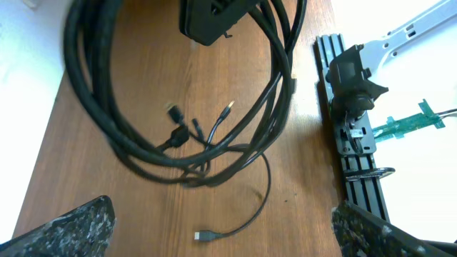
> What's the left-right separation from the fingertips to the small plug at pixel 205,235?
Left: 4.6 centimeters.
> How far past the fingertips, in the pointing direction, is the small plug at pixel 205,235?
Approximately 24.3 centimeters.
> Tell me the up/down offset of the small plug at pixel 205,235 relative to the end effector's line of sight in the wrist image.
Down: 31.5 centimeters.
